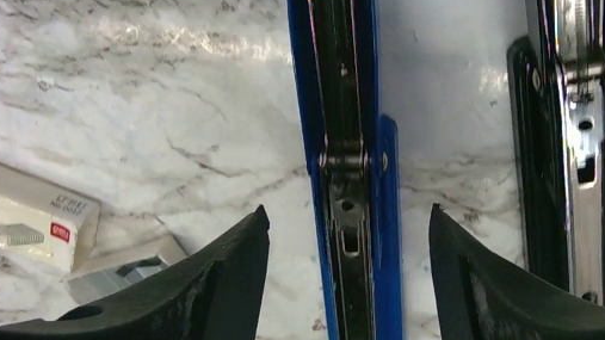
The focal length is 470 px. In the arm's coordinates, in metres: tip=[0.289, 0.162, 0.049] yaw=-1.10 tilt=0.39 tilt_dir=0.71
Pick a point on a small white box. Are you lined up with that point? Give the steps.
Small white box: at (36, 218)
Going straight down, the gripper lands at: (350, 211)
Error right in the picture ≈ -0.130 m
Error up in the picture ≈ -0.020 m
Picture right, in the arm's axes = (cos(yaw), sin(yaw)) = (cos(-1.10), sin(-1.10)) = (0.454, -0.891)
Picture up, in the arm's axes = (-sin(yaw), cos(yaw)) = (0.891, 0.454)
Move = error right × picture right + error up × picture up = -0.130 × (0.454, -0.891) + (-0.020) × (0.891, 0.454) = (-0.077, 0.107) m
Target = tip + move = (0.289, 0.162) + (-0.077, 0.107) = (0.212, 0.269) m
Length of the move = √((-0.077)² + 0.107²) = 0.132 m
Lined up (within 0.02 m)? 0.132 ≥ 0.02, so no
